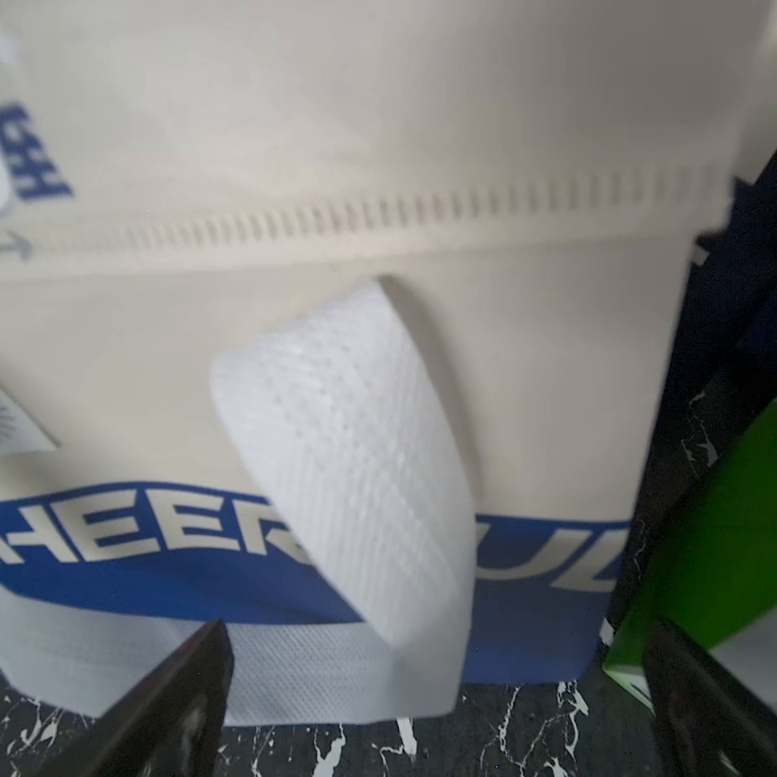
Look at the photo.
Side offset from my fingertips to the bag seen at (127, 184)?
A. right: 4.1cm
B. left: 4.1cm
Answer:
B
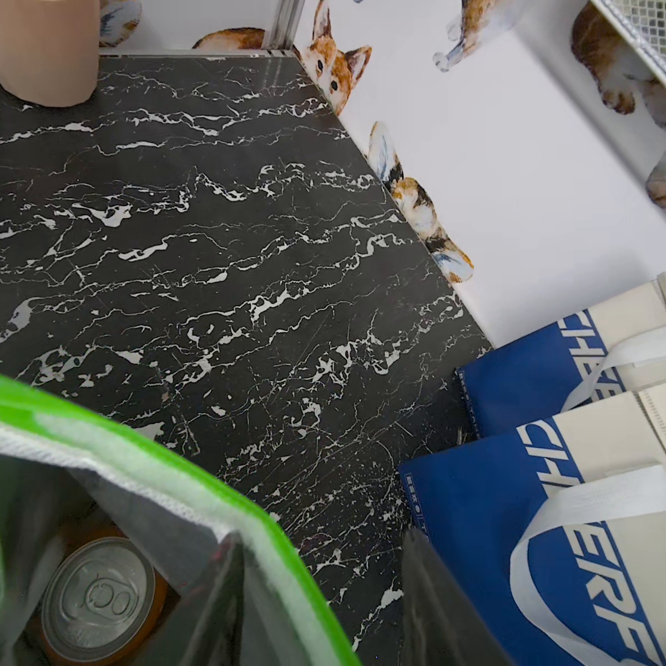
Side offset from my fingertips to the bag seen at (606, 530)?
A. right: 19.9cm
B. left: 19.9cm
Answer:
A
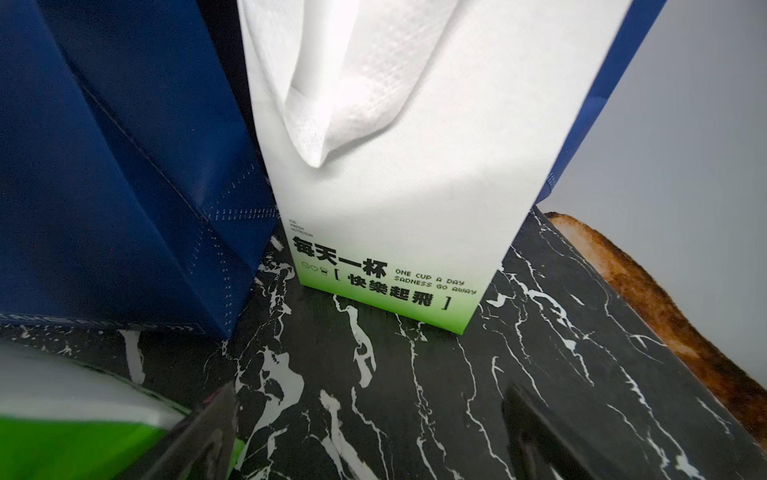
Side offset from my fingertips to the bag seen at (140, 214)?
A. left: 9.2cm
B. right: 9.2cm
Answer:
A
